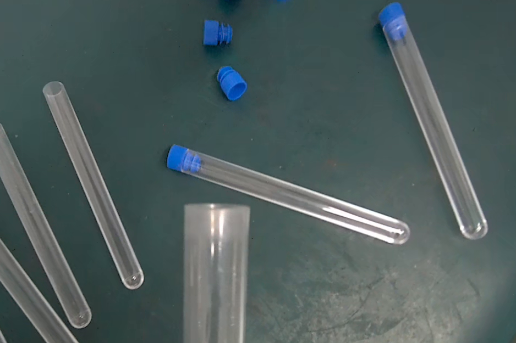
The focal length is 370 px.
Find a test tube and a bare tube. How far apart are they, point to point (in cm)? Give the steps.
Test tube: at (114, 236), depth: about 24.3 cm
Bare tube: at (8, 270), depth: about 24.2 cm
Gap across the image: about 7.2 cm
Depth gap = 24.3 - 24.2 = 0.1 cm
Total distance = sqrt(gap across the image^2 + depth gap^2) = sqrt(7.2^2 + 0.1^2) = 7.2 cm
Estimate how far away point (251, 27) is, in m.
0.273
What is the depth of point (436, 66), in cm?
26.0
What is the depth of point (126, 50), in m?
0.275
